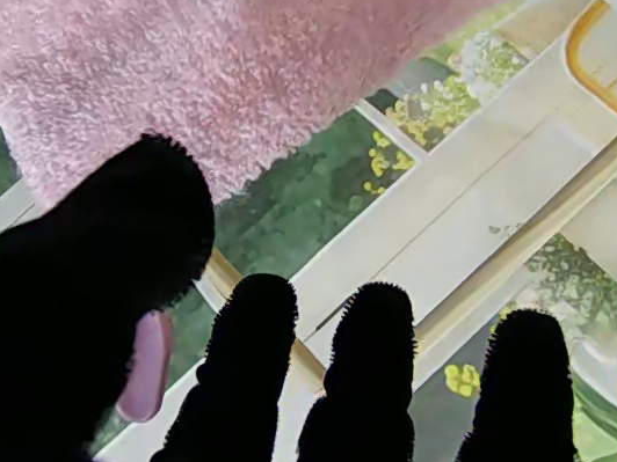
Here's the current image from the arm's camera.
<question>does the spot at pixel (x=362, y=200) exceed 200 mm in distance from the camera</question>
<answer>Yes</answer>
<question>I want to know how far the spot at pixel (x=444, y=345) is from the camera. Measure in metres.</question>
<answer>Maybe 0.526 m.</answer>
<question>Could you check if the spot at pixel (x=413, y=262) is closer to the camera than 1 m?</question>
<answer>Yes</answer>
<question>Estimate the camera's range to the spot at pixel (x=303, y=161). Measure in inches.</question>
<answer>Estimated at 23.6 in.</answer>
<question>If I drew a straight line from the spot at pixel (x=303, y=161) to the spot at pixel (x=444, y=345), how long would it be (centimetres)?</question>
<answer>I get 20.9 cm.</answer>
